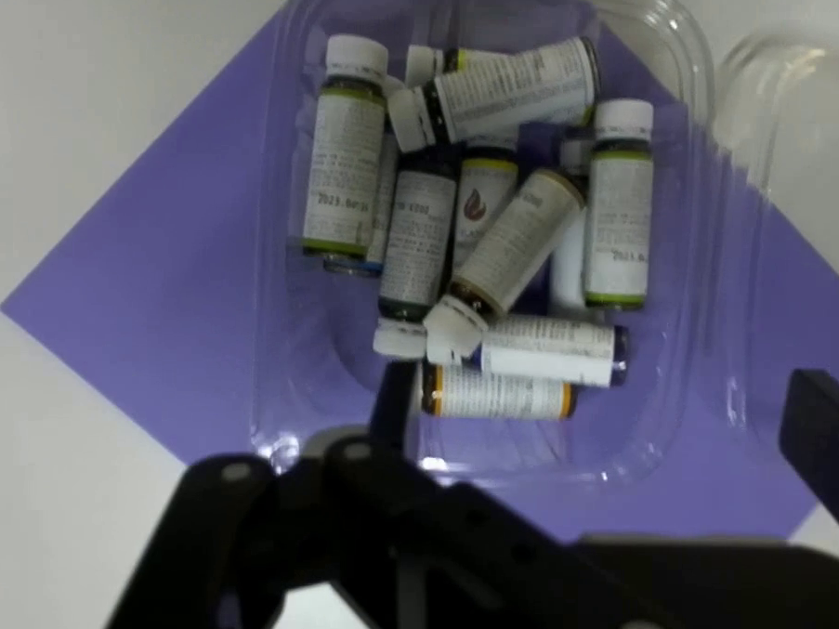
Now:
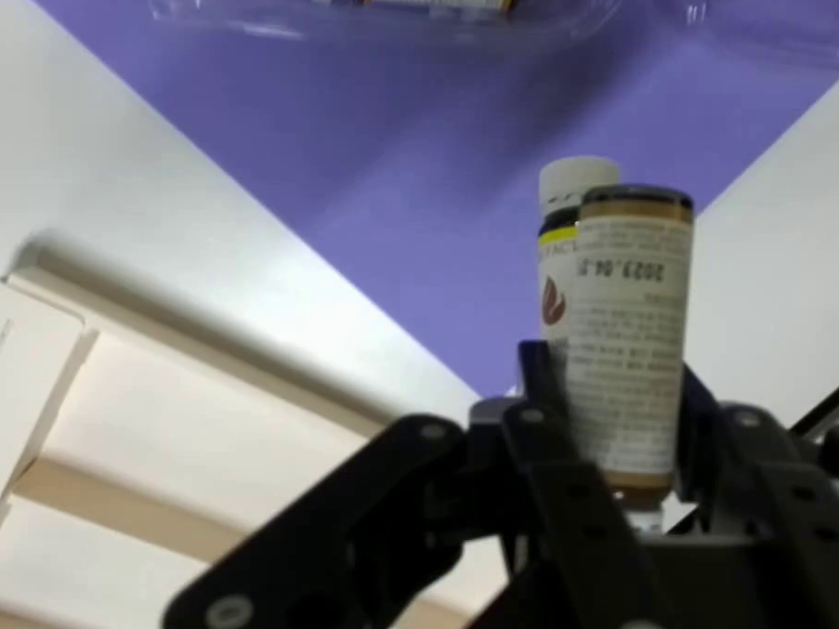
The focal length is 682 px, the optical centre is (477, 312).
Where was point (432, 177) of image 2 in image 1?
hidden
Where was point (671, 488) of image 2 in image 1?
on the gripper
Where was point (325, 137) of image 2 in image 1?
hidden
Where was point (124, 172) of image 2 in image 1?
hidden
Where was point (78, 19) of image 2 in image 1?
[185, 443]
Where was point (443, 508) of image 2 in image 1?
on the gripper
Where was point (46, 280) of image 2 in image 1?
out of view
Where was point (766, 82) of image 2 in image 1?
hidden
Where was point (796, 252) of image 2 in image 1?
out of view
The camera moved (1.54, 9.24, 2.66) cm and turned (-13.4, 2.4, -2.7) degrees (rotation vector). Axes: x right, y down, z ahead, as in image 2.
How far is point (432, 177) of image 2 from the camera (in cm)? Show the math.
Match in image 1: hidden, so can't triangulate
Depth by eye: about 30.2 cm
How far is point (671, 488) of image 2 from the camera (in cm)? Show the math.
Match in image 1: it moves with the camera, so can't triangulate
Depth by eye: about 14.3 cm
